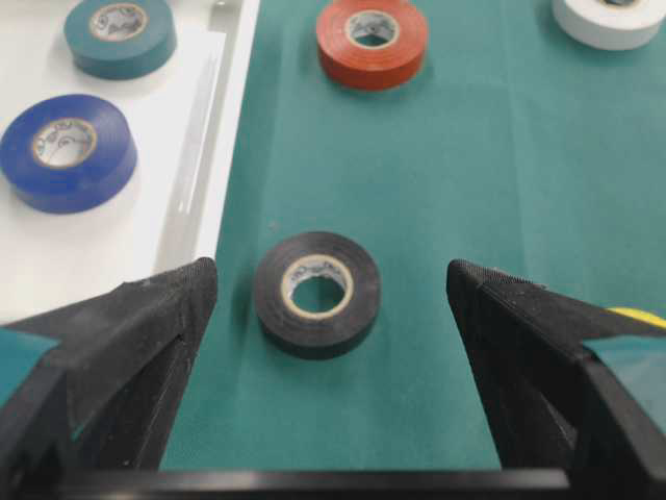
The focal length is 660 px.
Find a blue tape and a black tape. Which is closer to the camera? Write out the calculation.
Blue tape: at (63, 167), depth ~ 37.2 cm
Black tape: at (329, 333), depth ~ 32.5 cm
Compare the depths: 32.5 < 37.2
Answer: black tape
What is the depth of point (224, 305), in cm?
35.3
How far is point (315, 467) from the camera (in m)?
0.311
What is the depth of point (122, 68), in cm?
42.2
